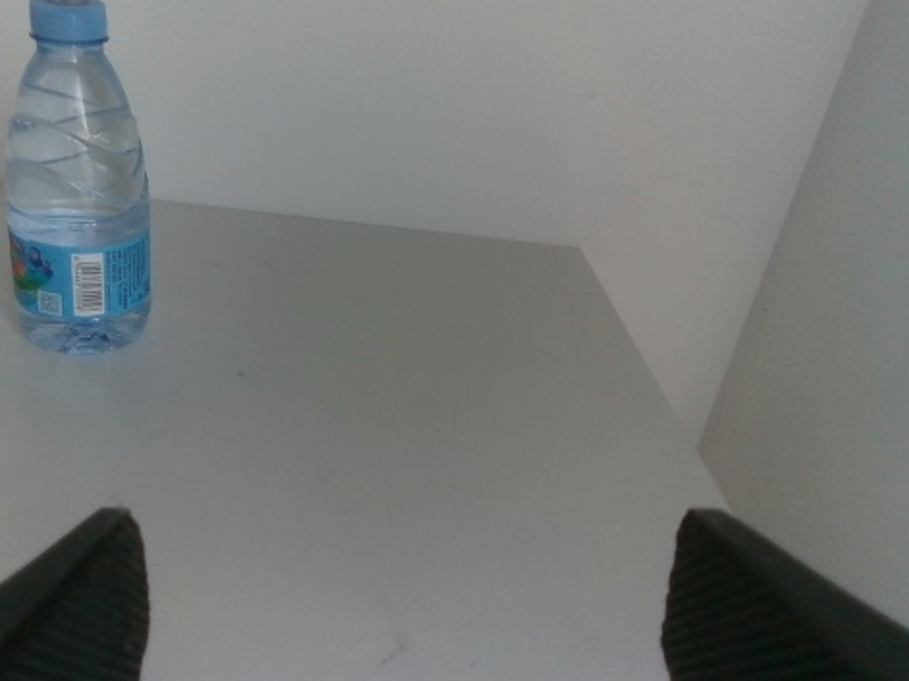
For the bottle at (x=78, y=178), give the up-or-down offset from the gripper's boresight in the wrist image. Roughly is fine. -> 2 mm up
Would moving the gripper 400 mm in its pointing direction leave it still before the bottle at (x=78, y=178)? -> nope
How far is the bottle at (x=78, y=178) laterally from where the fingertips are? Roughly is fine. -> 140 mm left
